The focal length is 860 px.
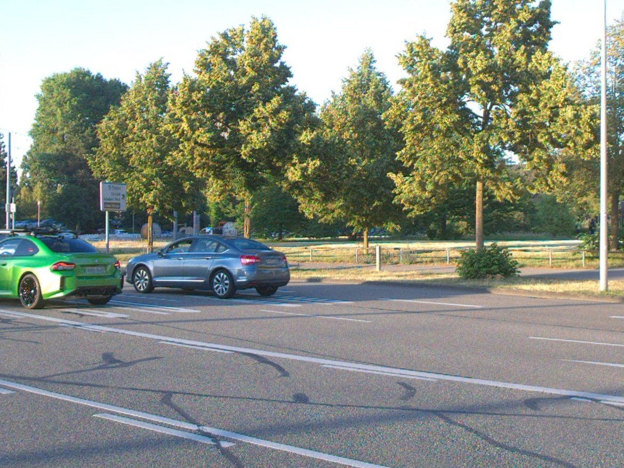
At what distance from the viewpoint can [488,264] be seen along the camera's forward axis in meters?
26.6

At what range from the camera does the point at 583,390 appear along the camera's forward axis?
28.6 feet

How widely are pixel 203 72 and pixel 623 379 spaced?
26.6 meters

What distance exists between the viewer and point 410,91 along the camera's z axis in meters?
26.2

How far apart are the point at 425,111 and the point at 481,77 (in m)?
2.49

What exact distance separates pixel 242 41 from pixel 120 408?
28.0 meters

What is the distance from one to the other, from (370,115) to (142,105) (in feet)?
41.5

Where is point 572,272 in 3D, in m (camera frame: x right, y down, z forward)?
(8.91, 1.26, 29.47)

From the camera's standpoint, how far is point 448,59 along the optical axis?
25913 millimetres

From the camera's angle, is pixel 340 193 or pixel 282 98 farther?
pixel 340 193

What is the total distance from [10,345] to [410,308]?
9.07 metres

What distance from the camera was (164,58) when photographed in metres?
45.6

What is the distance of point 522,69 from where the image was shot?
84.8 ft

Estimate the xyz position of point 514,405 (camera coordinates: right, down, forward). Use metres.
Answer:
(1.84, 1.48, 7.84)

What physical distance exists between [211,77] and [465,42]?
382 inches

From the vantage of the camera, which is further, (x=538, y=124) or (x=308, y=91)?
(x=308, y=91)

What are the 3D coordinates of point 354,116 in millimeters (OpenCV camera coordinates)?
(1941, -5167, 39448)

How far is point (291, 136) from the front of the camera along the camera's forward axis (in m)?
34.0

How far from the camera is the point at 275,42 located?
3323 cm

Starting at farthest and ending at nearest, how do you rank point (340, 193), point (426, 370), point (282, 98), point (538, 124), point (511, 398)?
point (340, 193) > point (282, 98) > point (538, 124) > point (426, 370) > point (511, 398)

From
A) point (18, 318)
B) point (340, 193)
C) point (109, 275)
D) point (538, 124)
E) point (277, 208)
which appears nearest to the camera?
point (18, 318)

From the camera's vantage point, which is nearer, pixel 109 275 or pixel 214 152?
pixel 109 275

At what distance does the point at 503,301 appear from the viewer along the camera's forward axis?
66.3 feet
